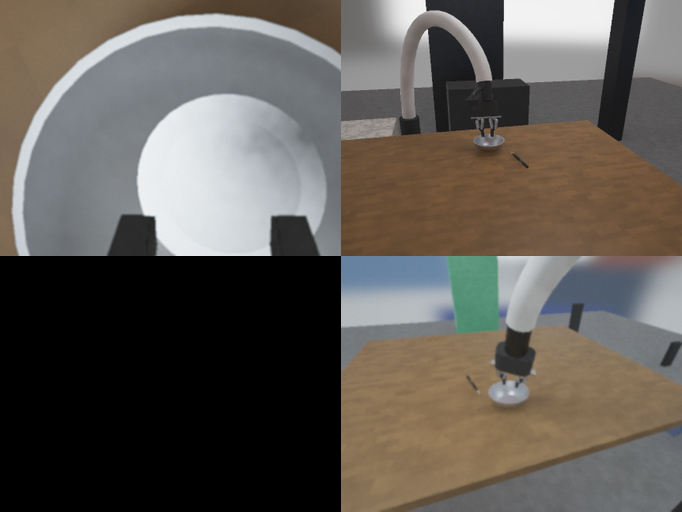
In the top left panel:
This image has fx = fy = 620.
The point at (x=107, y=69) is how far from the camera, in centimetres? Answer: Approximately 17.8 centimetres.
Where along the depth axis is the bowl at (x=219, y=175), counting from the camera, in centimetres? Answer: Depth: 20.6 centimetres.
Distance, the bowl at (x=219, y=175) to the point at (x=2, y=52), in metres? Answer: They're about 0.086 metres apart.
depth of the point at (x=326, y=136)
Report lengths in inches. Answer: Roughly 7.5 inches from the viewpoint.
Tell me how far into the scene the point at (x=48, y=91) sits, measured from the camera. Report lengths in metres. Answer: About 0.217 metres.
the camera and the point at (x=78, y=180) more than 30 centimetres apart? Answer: No.
